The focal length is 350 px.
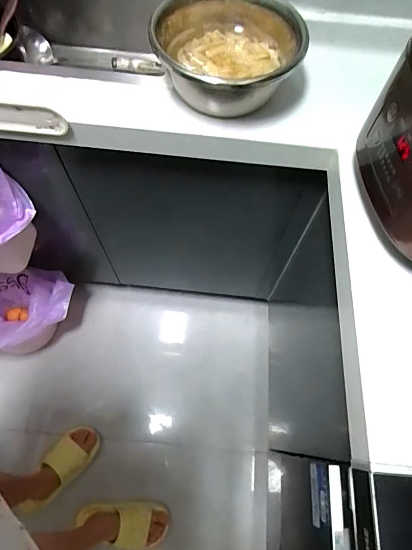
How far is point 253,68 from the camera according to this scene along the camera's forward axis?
52.7cm

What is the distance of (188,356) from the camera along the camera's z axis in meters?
1.235

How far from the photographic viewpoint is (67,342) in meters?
1.191

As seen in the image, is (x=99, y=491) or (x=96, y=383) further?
(x=96, y=383)

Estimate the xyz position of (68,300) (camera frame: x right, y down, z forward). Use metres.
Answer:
(-0.406, 0.076, 1.057)

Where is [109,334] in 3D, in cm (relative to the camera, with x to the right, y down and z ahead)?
(-33.0, 20.4, 122.5)

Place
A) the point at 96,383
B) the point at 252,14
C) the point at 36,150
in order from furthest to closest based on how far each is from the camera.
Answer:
the point at 96,383
the point at 36,150
the point at 252,14

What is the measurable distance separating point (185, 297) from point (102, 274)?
289mm

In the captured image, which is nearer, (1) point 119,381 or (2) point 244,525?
(2) point 244,525

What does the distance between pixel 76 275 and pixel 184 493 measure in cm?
72.9

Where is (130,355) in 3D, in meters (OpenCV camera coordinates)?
(-0.261, 0.276, 1.231)

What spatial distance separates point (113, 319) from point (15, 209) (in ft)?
2.004

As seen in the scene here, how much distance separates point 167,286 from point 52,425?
0.581 metres

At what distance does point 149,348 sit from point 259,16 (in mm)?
1005

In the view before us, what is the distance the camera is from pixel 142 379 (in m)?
1.223

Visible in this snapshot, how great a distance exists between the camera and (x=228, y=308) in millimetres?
1218

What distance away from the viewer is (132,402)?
1.212 meters

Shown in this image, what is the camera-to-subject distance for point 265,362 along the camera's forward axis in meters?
1.180

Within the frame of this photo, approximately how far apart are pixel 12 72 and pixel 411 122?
57.8 cm

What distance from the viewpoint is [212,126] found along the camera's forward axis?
1.848 ft

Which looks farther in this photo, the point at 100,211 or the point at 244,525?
the point at 244,525

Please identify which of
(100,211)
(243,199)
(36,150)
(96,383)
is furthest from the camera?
(96,383)

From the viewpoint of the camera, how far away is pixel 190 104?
1.762 feet
